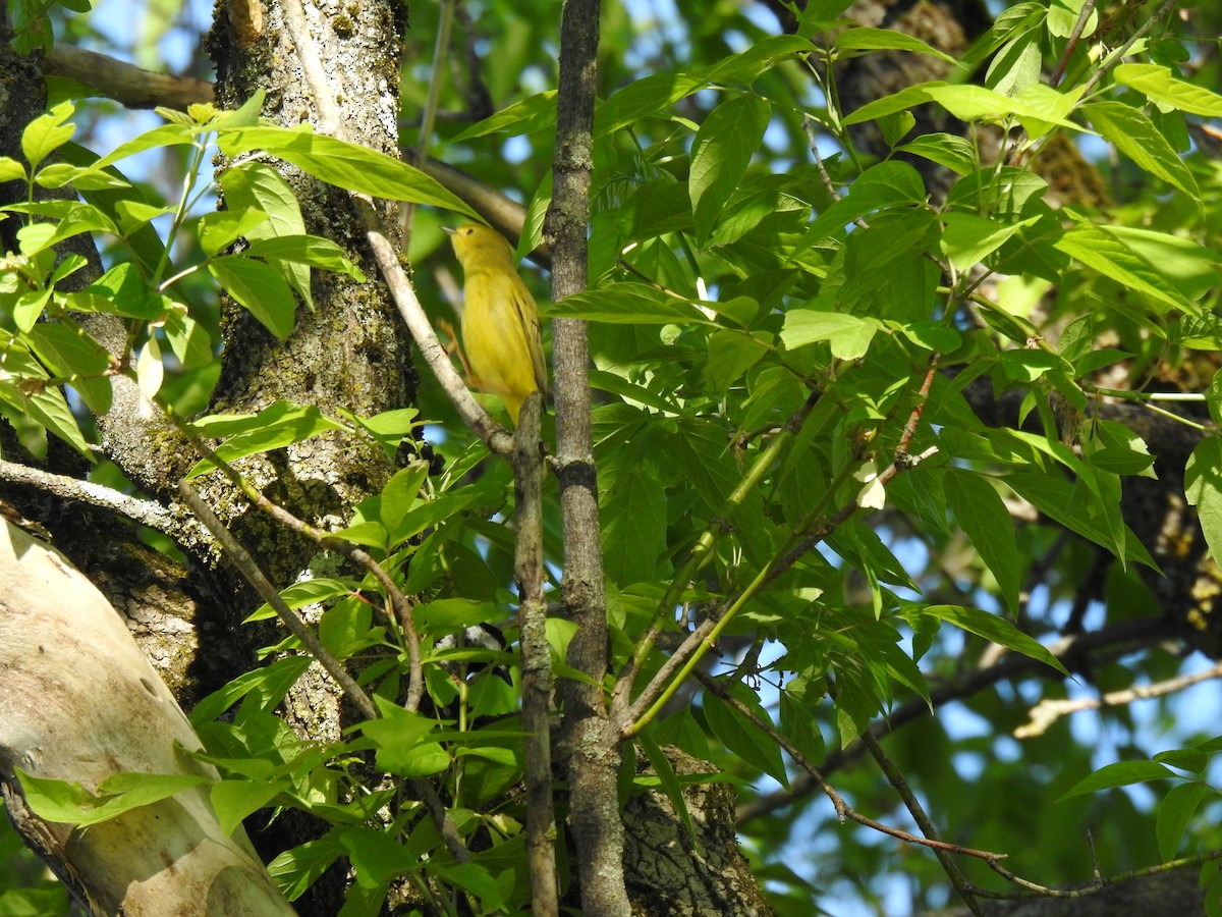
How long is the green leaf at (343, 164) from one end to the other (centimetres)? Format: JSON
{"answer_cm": 11.3}
